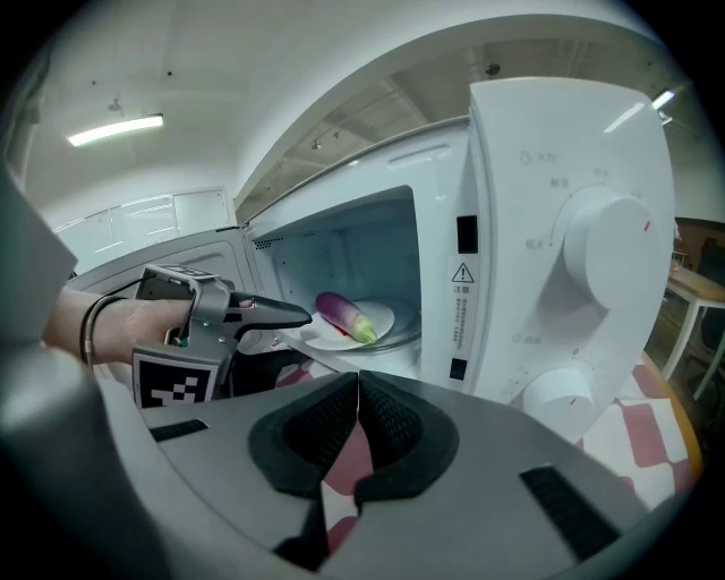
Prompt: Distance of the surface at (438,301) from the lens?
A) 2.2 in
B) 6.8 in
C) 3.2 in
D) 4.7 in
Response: D) 4.7 in

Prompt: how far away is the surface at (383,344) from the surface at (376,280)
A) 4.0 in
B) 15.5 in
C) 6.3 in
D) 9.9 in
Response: D) 9.9 in

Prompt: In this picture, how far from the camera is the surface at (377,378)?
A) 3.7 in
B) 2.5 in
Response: A) 3.7 in

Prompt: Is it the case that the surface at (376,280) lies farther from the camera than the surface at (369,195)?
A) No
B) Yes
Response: B) Yes

